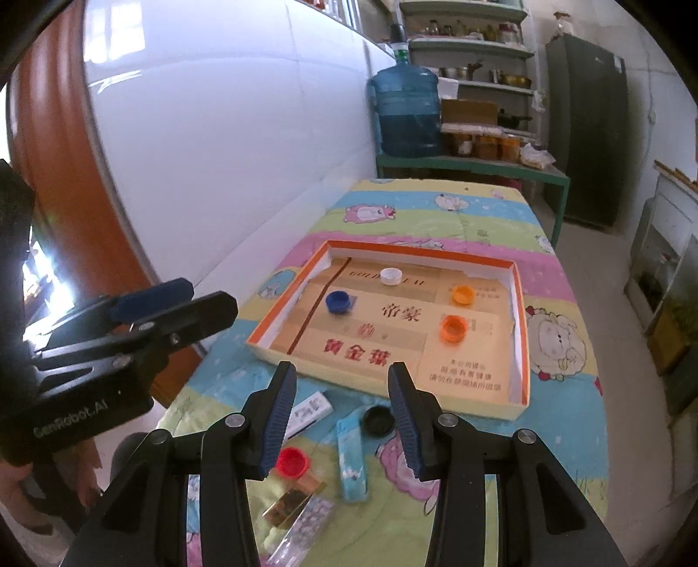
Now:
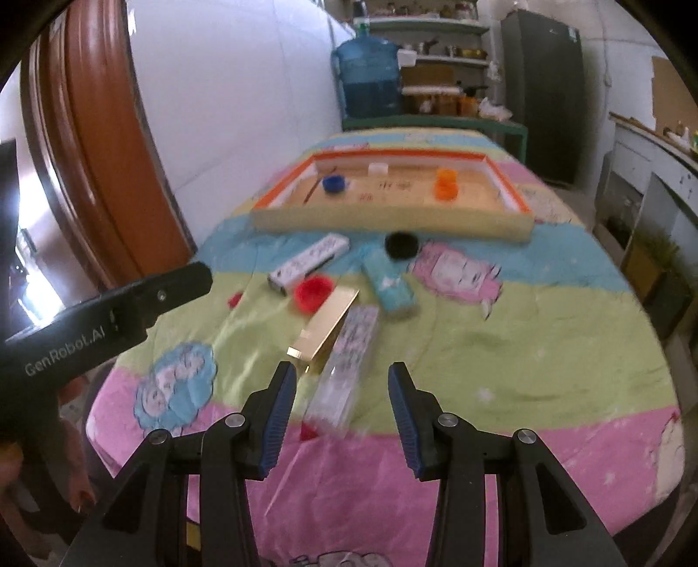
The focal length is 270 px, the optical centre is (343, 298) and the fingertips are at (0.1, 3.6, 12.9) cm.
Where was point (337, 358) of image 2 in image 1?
[293, 534]
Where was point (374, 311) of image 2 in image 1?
[329, 505]
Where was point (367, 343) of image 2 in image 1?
[316, 530]
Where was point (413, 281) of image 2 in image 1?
[378, 466]
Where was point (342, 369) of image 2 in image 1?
[294, 543]
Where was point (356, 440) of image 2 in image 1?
out of view
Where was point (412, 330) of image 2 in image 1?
[358, 516]
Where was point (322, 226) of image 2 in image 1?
[313, 375]
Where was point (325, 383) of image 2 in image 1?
[282, 549]
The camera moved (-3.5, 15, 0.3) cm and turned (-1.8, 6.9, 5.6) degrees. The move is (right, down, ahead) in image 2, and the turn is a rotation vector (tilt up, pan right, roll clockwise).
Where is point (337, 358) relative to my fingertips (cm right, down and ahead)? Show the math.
Match in image 1: (293, 534)
Lens distortion: too large to triangulate
Depth ≈ 14.5 cm
Right of the camera = (x - centre x) * depth / focal length = (337 - 343) * 14.5 / 270 = -0.3 cm
Down from the camera = (y - centre y) * depth / focal length = (358 - 298) * 14.5 / 270 = 3.2 cm
From the fingertips = (right, down, depth) - fingertips = (-0.3, 3.2, 14.5) - (0.1, 3.6, 12.9) = (-0.4, -0.4, 1.6) cm
Would the fingertips close on that exact spot? no
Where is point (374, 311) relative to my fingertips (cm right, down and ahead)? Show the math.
Match in image 1: (329, 505)
Lens distortion: too large to triangulate
Depth ≈ 16.4 cm
Right of the camera = (x - centre x) * depth / focal length = (374 - 343) * 16.4 / 270 = 1.9 cm
Down from the camera = (y - centre y) * depth / focal length = (311 - 298) * 16.4 / 270 = 0.8 cm
From the fingertips = (right, down, depth) - fingertips = (1.9, 0.8, 16.4) - (0.1, 3.6, 12.9) = (1.8, -2.8, 3.5) cm
Would the fingertips close on that exact spot? no
